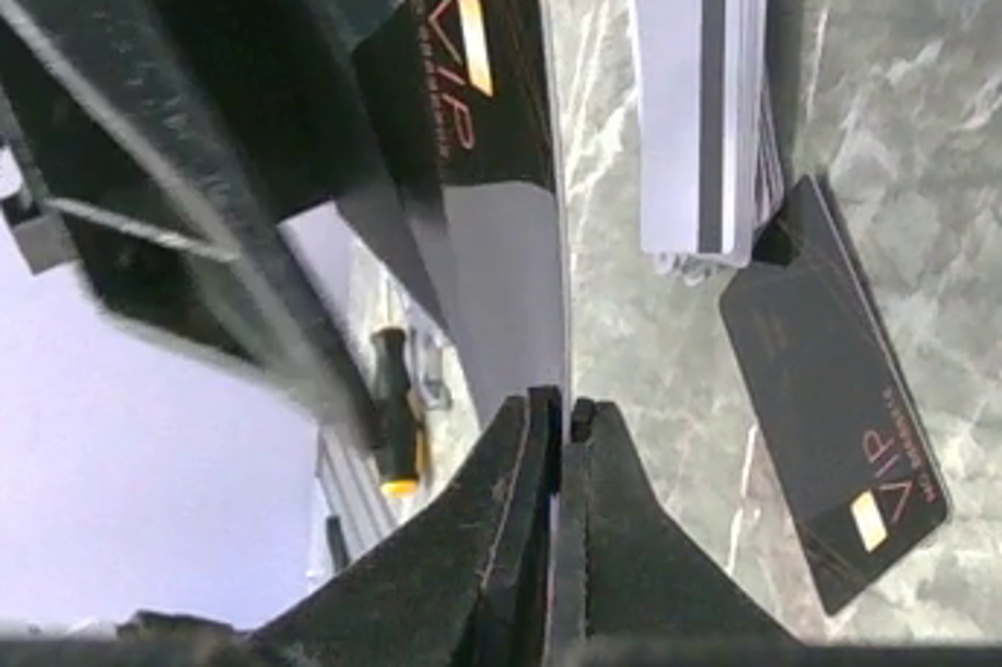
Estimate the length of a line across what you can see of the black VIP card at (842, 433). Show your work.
True size: about 8.2 cm
Edge pixels: (768, 231), (891, 565)
Size in the image = sqrt((891 - 768)^2 + (565 - 231)^2) = 356 px
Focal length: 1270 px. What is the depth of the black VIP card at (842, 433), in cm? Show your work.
Distance = focal length * true size / size in the image = 1270 * 8.2 / 356 = 29.3 cm
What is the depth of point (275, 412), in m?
0.85
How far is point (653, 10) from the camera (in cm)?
34.2
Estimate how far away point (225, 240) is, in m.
0.19
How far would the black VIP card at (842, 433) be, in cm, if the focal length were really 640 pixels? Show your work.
Distance = focal length * true size / size in the image = 640 * 8.2 / 356 = 14.7 cm
